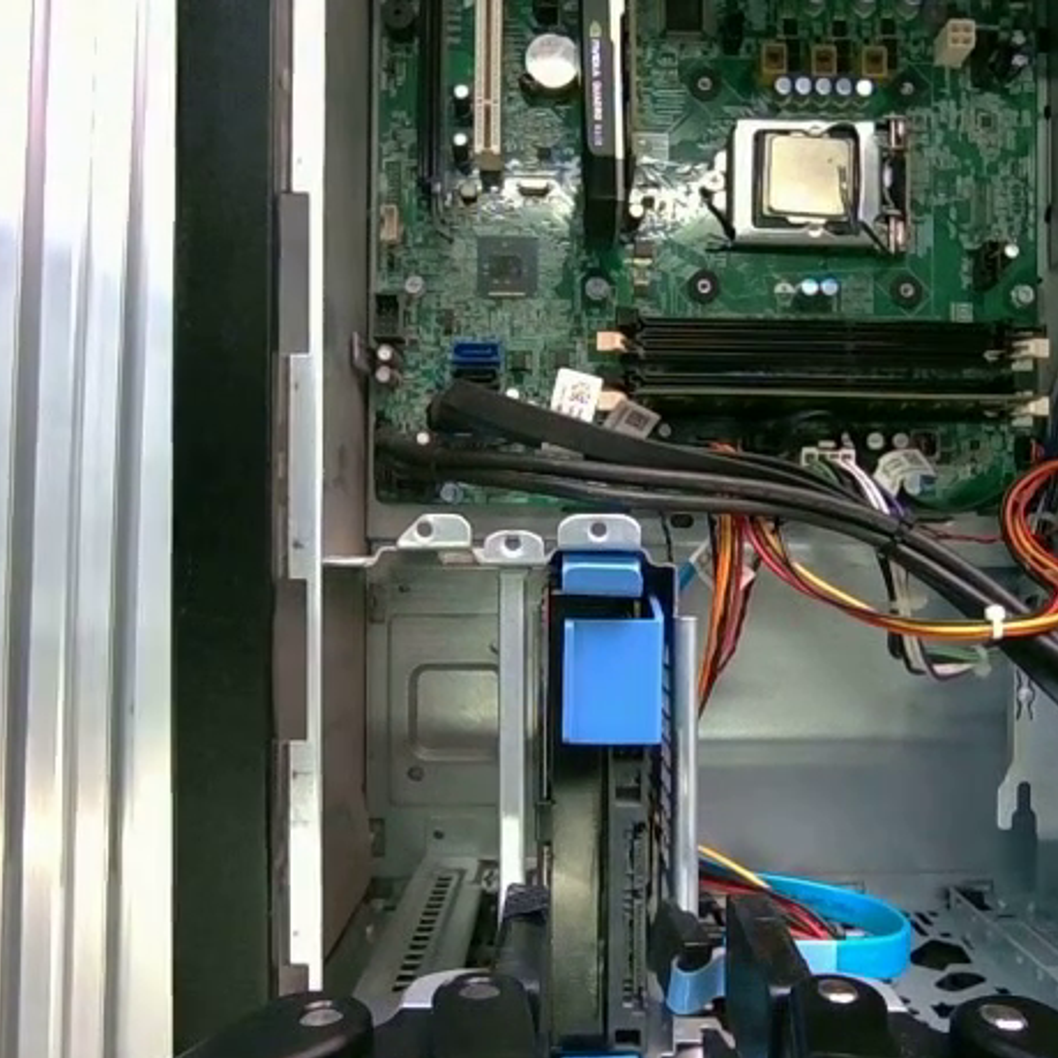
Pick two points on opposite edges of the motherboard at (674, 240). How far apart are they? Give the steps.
True span ≈ 24.8 cm
Endpoints: (375, 228), (1038, 255)
Apparent span = √((1038 - 375)² + (255 - 228)²) = 664 px
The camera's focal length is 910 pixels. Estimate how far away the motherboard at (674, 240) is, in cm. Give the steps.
Depth = focal length · true span / apparent span = 910 · 24.8 / 664 = 34.0 cm
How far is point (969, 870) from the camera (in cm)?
35.5
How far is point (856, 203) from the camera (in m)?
0.332
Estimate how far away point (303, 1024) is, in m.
0.101
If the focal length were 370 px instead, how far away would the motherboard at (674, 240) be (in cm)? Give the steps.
Depth = focal length · true span / apparent span = 370 · 24.8 / 664 = 13.8 cm
